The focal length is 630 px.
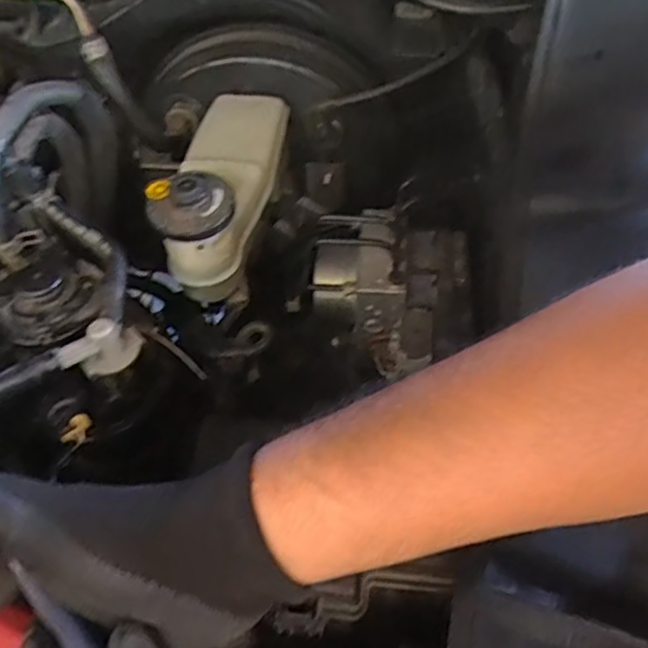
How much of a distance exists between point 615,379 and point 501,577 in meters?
0.14

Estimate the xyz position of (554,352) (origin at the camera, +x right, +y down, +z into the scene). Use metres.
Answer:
(0.080, 0.010, 0.218)

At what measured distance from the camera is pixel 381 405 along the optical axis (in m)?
0.23

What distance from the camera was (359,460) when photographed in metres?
0.23

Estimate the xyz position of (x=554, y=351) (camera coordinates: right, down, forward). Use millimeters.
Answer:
(80, 9, 218)

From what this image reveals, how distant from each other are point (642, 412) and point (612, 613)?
0.372ft

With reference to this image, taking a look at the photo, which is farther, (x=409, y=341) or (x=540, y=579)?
(x=409, y=341)

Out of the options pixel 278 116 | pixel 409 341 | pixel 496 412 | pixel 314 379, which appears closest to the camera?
pixel 496 412

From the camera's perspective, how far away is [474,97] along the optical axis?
0.52 metres

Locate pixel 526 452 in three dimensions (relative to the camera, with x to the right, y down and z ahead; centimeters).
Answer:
(6.8, 4.3, 21.1)

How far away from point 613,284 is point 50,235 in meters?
0.36

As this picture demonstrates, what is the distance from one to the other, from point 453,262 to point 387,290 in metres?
0.06

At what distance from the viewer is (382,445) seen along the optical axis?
0.22m

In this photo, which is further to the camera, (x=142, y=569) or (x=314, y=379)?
(x=314, y=379)

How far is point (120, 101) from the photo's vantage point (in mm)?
497

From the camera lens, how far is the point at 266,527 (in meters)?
0.23

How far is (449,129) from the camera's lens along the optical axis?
1.856 ft

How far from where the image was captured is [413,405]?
0.23 metres

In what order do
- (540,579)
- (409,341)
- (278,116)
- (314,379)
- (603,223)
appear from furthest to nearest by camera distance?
(314,379), (278,116), (409,341), (603,223), (540,579)

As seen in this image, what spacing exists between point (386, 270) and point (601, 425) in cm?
26.8

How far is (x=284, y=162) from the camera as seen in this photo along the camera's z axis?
600mm

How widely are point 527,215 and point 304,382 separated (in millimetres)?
311

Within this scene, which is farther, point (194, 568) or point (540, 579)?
point (540, 579)
